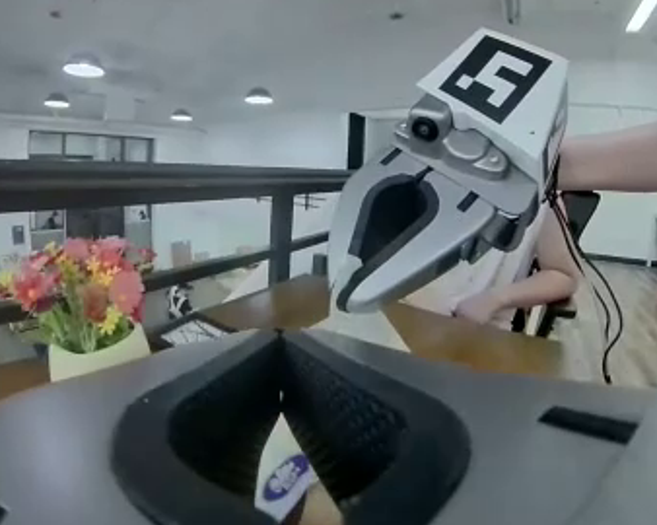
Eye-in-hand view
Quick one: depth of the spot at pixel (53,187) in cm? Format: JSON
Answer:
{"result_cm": 31.5}
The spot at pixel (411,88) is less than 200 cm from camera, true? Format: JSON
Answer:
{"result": false}
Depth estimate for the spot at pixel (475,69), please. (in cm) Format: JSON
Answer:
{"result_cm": 15.0}
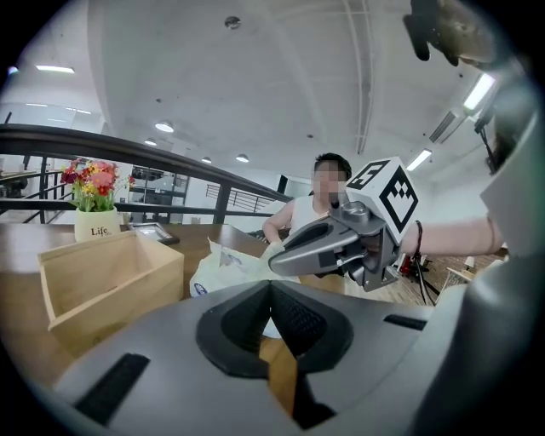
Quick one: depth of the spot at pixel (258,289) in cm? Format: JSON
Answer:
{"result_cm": 9.3}
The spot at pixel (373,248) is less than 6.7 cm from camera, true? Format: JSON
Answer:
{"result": false}
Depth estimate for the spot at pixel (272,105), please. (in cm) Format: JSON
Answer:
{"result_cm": 260.9}
